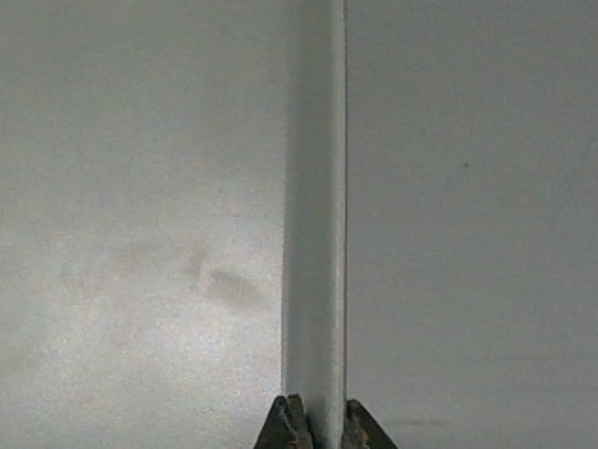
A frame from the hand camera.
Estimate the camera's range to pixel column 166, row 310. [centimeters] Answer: Maybe 11.3 cm.
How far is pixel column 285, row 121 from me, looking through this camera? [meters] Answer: Pixel column 285, row 121 sits about 0.121 m away.
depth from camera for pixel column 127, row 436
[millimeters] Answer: Looks like 107 mm.
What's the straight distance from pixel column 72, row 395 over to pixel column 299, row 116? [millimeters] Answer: My estimate is 55 mm.
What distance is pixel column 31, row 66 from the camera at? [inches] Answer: About 5.2 in.
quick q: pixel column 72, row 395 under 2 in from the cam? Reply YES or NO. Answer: NO
